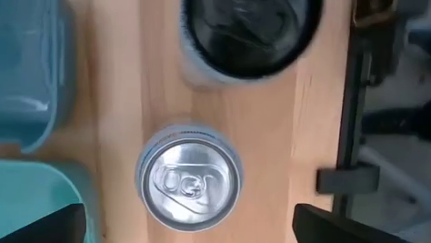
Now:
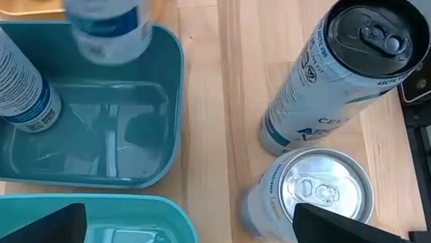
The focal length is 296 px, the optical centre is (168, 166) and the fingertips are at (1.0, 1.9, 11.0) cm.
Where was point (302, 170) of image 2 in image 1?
[170, 160]
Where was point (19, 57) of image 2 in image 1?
out of view
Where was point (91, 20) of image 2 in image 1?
out of view
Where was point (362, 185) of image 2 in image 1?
[233, 172]
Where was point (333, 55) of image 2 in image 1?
[196, 42]
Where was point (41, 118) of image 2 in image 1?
out of view
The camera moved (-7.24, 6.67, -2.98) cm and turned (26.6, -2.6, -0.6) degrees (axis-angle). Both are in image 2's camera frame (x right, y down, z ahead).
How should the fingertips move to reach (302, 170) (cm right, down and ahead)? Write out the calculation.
Same point in image 1: (170, 160)
Lens distortion: small
Corrected for the turn = (170, 160) rotated by (-26.6, 2.6, 0.6) degrees = (184, 307)
Parallax in y = 307 − 170 = 137 px
Pixels from centre = 307 − 166 = 141 px
Depth = (focal length × move down − pixels from centre × move ahead) / parallax = (296 × 6.67 − 141 × (-2.98)) / 137 = (1974.32 − (-420.18)) / 137 = 2394.5 / 137 = 17.5 cm
Right of the camera = (x − centre x) × depth / focal length = (302 − 168) × 17.5 / 296 = 7.9 cm
Down from the camera = (y − centre y) × depth / focal length = (170 − 166) × 17.5 / 296 = 0.2 cm
Offset = (right, down, depth) − fingertips = (7.9, 0.2, 17.5) − (1.0, 1.9, 11.0) = (6.9, -1.7, 6.5) cm
Would closing now pinch that exact spot? no
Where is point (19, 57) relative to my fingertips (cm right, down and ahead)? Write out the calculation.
Same point in image 1: out of view, so can't triangulate
Depth ≈ 23.7 cm
Right of the camera ≈ -12.1 cm
Down from the camera ≈ -8.8 cm
Offset = (right, down, depth) − fingertips = (-12.1, -8.8, 23.7) − (1.0, 1.9, 11.0) = (-13.1, -10.7, 12.7) cm
Would closing now pinch that exact spot? no
